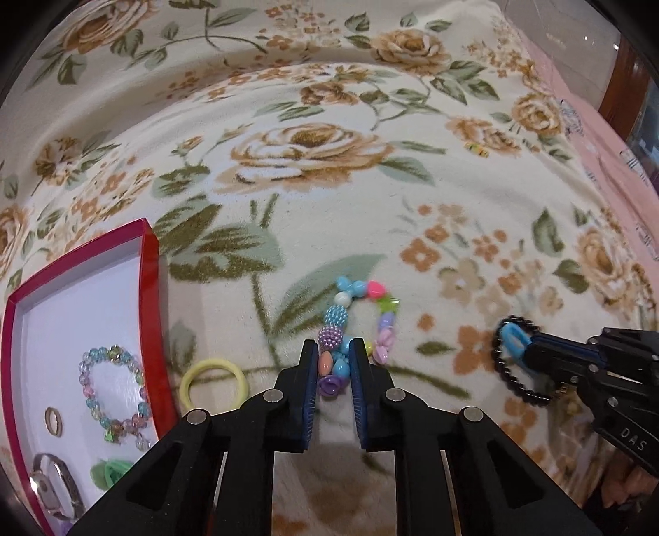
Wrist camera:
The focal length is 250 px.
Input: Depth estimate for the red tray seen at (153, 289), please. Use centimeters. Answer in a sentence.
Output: The red tray seen at (153, 289) is at a depth of 12.8 centimetres.
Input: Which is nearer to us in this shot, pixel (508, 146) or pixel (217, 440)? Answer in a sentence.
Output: Depth-wise, of pixel (508, 146) and pixel (217, 440), the nearer is pixel (217, 440).
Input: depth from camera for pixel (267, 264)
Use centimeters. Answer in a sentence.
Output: Pixel (267, 264) lies at roughly 15.5 centimetres from the camera.
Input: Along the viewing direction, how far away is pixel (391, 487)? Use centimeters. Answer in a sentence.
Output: The picture puts pixel (391, 487) at a depth of 8.9 centimetres.
